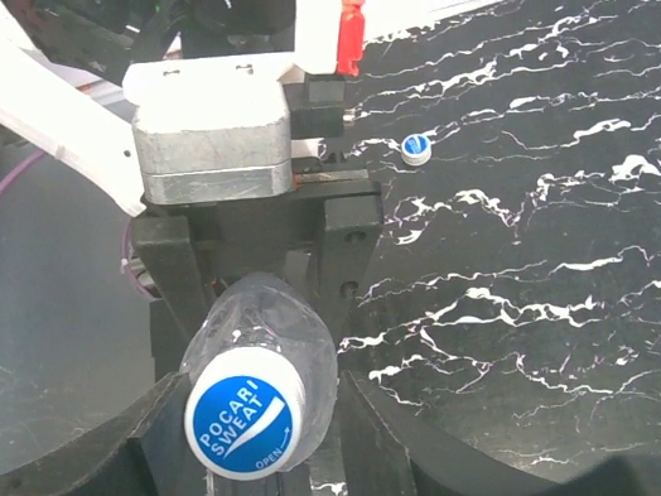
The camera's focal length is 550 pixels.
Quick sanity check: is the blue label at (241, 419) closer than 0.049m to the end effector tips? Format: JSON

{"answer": true}

